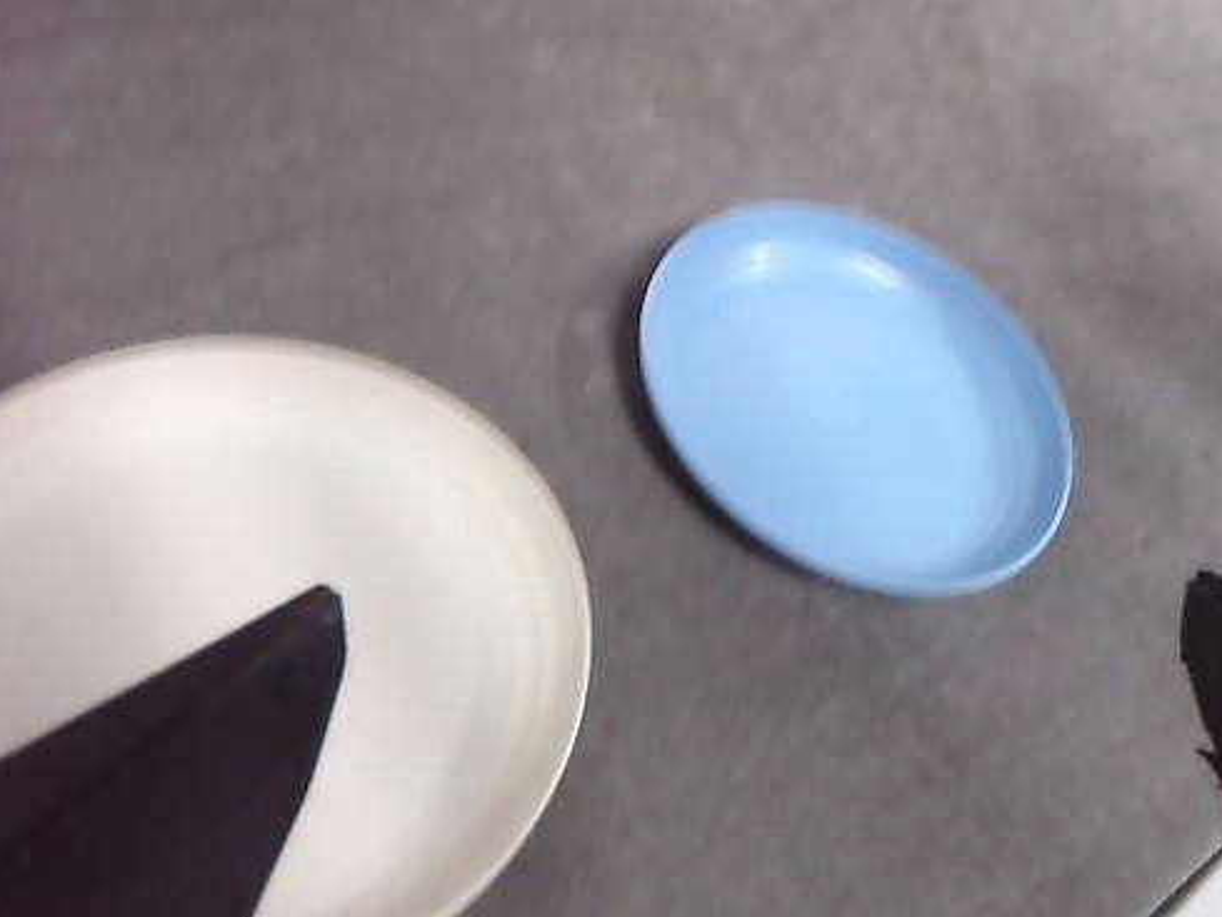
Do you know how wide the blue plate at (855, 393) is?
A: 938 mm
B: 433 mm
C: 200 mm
C
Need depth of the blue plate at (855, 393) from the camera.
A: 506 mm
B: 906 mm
A
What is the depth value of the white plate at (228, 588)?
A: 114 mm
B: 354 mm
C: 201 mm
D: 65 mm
B
